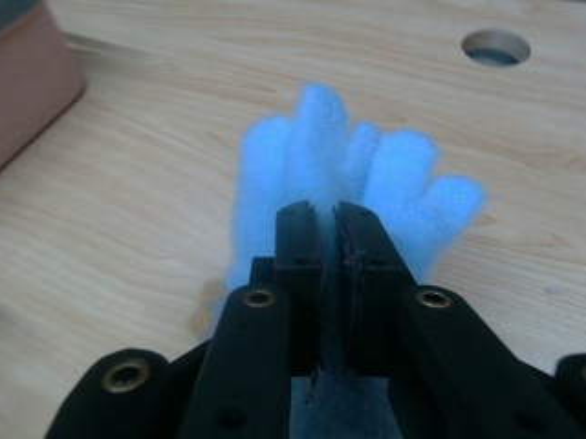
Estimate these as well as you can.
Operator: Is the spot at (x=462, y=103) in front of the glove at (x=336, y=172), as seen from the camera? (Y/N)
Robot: N.
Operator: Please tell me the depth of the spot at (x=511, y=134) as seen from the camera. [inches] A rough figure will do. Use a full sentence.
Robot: The camera sees the spot at (x=511, y=134) at a depth of 10 inches.
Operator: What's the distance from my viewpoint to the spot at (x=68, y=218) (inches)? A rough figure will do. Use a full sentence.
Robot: Measured from the camera, the spot at (x=68, y=218) is 10 inches away.
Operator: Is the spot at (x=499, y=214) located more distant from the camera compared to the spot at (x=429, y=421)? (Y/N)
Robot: Y.
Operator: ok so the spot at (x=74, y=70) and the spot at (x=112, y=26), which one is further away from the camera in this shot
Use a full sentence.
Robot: Looking at the spot at (x=74, y=70) and the spot at (x=112, y=26), the one further back is the spot at (x=112, y=26).
